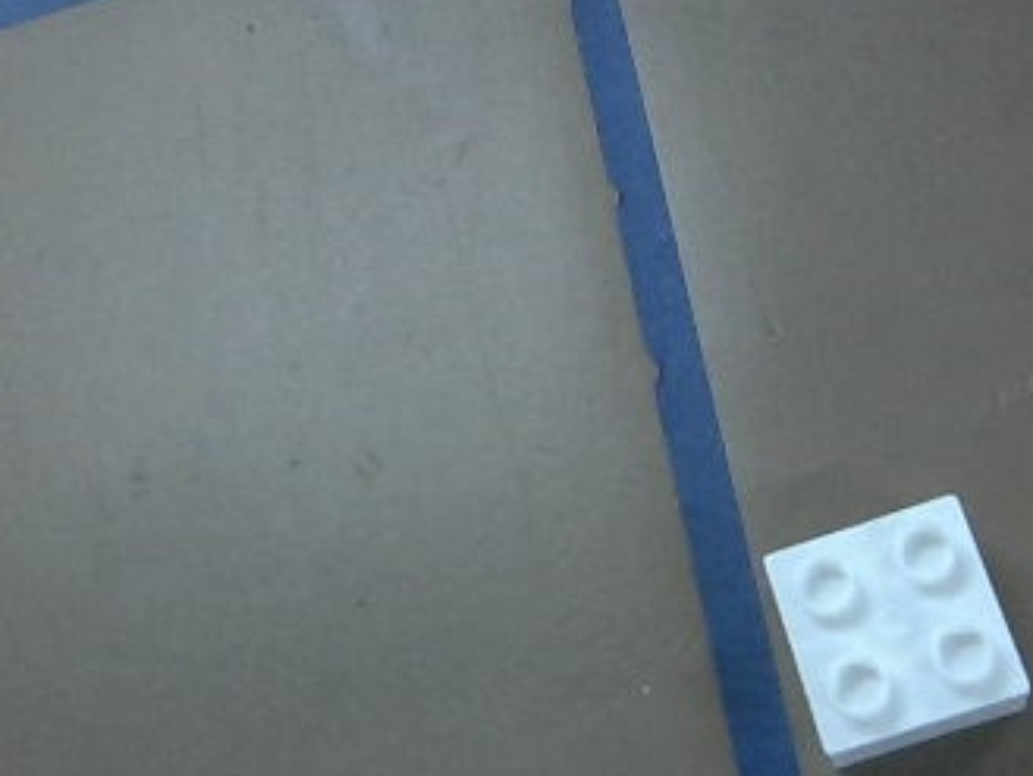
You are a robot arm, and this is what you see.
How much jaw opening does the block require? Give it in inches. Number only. 1.2
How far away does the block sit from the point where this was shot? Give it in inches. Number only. 8.7
